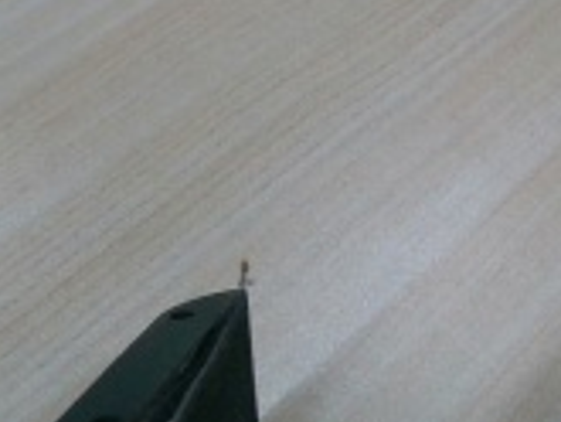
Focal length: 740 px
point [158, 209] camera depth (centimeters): 13.8
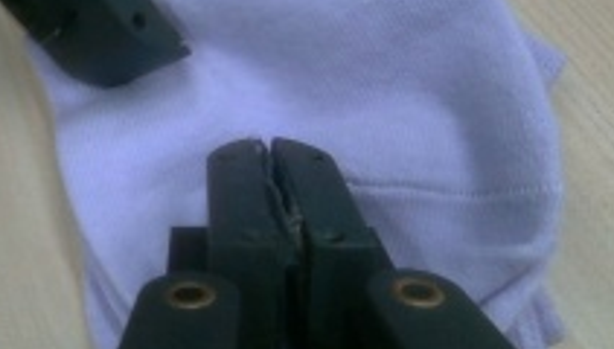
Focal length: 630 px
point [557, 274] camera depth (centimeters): 12.6
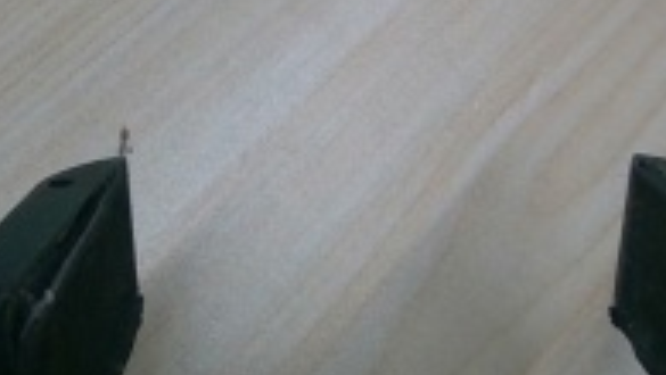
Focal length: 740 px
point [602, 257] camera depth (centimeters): 12.5
